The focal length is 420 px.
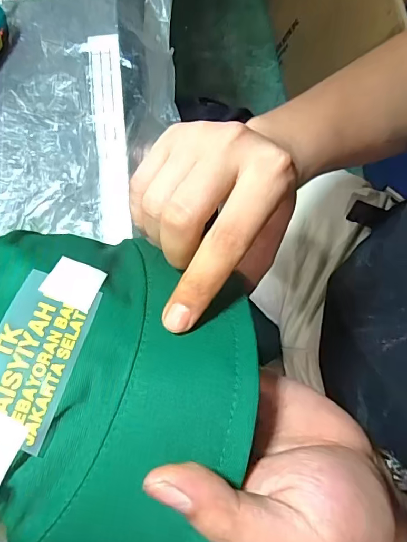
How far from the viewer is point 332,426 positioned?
21.8 cm

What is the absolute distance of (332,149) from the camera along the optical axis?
292 mm

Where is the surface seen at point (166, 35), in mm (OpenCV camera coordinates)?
(-45, -284, 470)

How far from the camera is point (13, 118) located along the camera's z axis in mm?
391

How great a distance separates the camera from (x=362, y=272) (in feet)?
1.403

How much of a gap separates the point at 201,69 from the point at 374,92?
1.131m

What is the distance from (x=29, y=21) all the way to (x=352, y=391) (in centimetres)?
49.8

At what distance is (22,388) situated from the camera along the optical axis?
0.173m

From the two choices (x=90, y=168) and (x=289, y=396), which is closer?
(x=289, y=396)

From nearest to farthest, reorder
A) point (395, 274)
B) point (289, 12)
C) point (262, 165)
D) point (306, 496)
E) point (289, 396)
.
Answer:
point (306, 496), point (262, 165), point (289, 396), point (395, 274), point (289, 12)

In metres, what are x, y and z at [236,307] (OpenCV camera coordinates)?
(0.014, 0.015, 0.206)

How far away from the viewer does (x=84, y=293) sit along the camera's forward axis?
0.644ft

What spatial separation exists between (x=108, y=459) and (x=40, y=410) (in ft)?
0.109

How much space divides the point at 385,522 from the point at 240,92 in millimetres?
1363

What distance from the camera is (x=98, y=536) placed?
0.589 ft

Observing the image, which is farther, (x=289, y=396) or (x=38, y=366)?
(x=289, y=396)

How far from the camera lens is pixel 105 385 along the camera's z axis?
182mm

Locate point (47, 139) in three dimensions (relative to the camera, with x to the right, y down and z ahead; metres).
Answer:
(-0.155, -0.132, 0.390)

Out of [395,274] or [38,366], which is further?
[395,274]

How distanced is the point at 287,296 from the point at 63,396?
38.0 centimetres

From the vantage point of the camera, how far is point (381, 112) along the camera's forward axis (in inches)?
12.11

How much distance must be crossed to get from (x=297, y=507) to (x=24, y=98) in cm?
40.8

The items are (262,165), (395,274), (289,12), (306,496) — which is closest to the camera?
(306,496)
